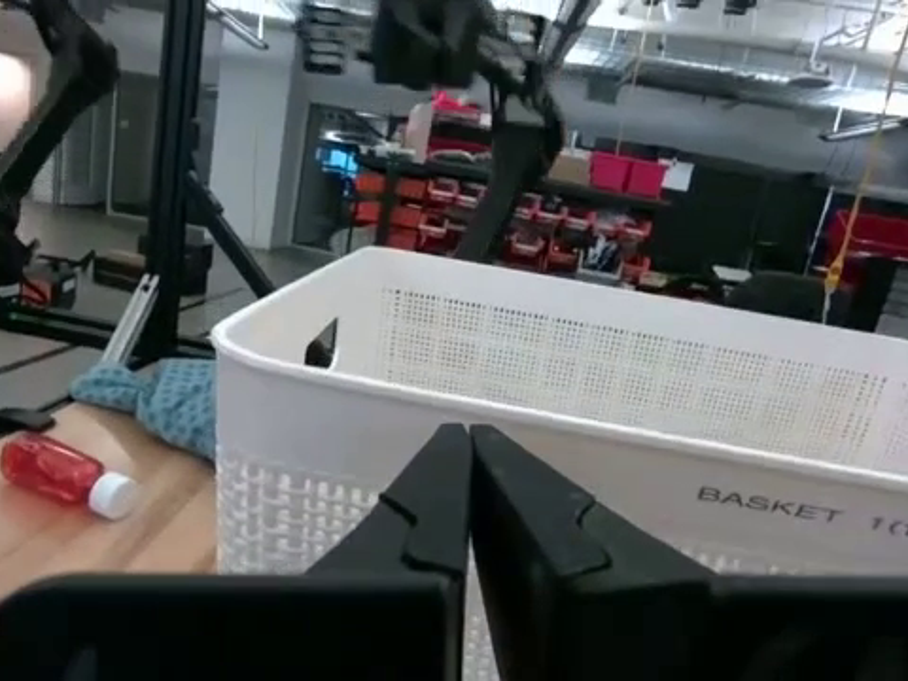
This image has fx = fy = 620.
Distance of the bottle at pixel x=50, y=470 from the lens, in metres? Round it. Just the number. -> 0.43
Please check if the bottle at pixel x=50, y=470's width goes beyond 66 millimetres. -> no
